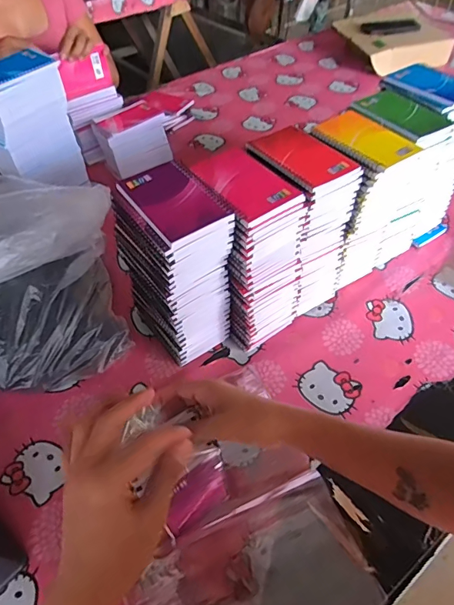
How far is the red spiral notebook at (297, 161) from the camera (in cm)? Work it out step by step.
Endpoints: (246, 146), (362, 173)
Actual size ≈ 15.3 cm
Size in pixels = √((362 − 246)² + (173 − 146)²) = 119 px
Focal length ≈ 430 px
Distance = focal length × actual size / size in pixels = 430 × 15.3 / 119 = 55.3 cm
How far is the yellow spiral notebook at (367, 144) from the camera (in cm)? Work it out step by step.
Endpoints: (333, 116), (417, 162)
Actual size ≈ 12.9 cm
Size in pixels = √((417 − 333)² + (162 − 116)²) = 96 px
Distance = focal length × actual size / size in pixels = 430 × 12.9 / 96 = 57.8 cm
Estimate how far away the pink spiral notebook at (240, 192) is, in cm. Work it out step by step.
Endpoints: (176, 154), (302, 207)
Actual size ≈ 16.5 cm
Size in pixels = √((302 − 176)² + (207 − 154)²) = 137 px
Distance = focal length × actual size / size in pixels = 430 × 16.5 / 137 = 51.8 cm
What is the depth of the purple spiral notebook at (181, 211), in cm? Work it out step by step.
Endpoints: (116, 185), (233, 226)
Actual size ≈ 14.3 cm
Size in pixels = √((233 − 116)² + (226 − 185)²) = 124 px
Distance = focal length × actual size / size in pixels = 430 × 14.3 / 124 = 49.6 cm
